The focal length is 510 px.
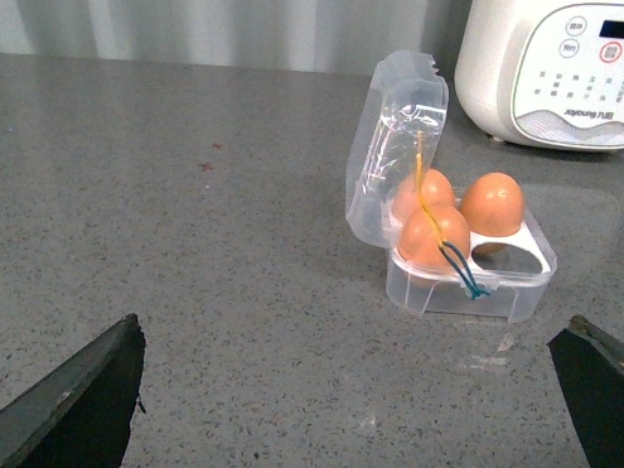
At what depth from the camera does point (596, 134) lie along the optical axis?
49.0cm

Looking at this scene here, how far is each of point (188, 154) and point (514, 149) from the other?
343mm

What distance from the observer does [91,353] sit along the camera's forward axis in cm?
8.4

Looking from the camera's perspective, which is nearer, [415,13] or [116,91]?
[116,91]

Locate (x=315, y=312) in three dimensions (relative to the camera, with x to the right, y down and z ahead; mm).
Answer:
(2, 47, 304)

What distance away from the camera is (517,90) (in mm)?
477

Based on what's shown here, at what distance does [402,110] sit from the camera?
0.820 feet

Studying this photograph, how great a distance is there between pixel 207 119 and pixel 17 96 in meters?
0.238

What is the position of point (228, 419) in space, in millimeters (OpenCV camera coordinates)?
(-39, 88, 238)

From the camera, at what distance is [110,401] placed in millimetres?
84

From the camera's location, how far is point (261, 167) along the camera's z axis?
0.466 metres

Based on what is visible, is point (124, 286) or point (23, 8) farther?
point (23, 8)

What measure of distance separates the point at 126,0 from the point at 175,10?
69mm

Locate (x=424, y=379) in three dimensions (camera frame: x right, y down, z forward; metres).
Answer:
(0.059, 0.077, 0.267)

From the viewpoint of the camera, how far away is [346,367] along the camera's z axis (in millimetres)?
270

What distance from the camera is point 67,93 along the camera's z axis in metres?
0.604

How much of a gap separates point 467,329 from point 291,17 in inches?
22.09

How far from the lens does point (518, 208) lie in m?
0.326

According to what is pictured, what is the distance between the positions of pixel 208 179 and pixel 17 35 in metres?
0.506

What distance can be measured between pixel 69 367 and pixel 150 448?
0.163m

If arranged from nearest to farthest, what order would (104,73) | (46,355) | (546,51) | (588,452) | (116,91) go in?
1. (588,452)
2. (46,355)
3. (546,51)
4. (116,91)
5. (104,73)

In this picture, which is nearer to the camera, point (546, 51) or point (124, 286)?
point (124, 286)

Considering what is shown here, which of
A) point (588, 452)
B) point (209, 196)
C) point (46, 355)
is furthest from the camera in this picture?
point (209, 196)
